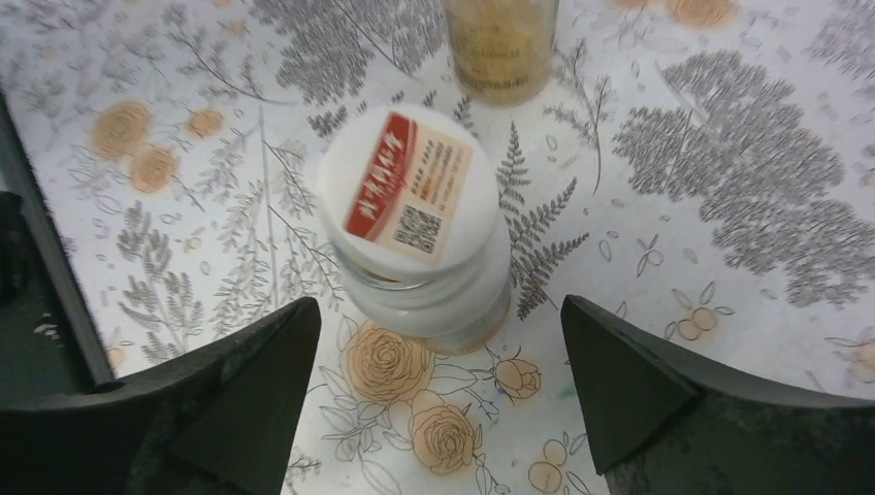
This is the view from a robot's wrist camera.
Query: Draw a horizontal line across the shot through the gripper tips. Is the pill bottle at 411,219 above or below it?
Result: above
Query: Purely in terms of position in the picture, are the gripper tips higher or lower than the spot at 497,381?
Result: higher
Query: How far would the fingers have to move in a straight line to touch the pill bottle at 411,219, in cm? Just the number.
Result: 6.4
